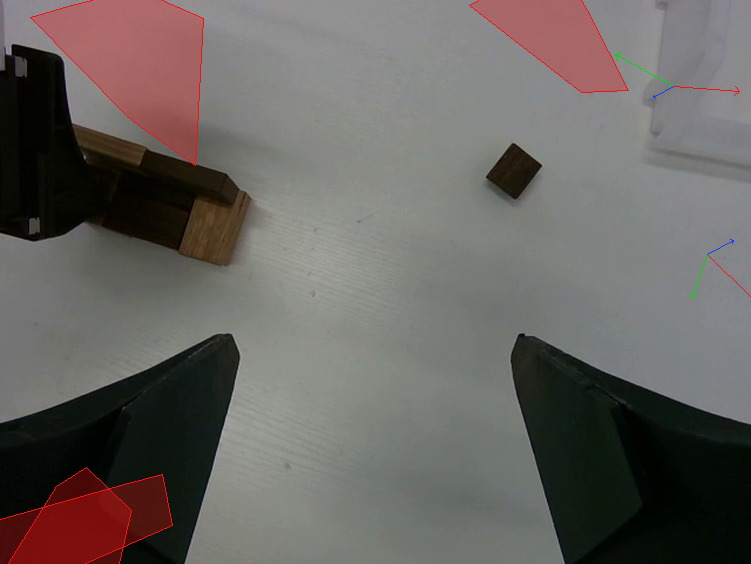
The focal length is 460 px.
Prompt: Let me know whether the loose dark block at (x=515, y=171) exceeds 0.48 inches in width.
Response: Yep

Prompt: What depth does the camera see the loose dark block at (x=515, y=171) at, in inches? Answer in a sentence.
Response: The distance between the lens and the loose dark block at (x=515, y=171) is 14.0 inches.

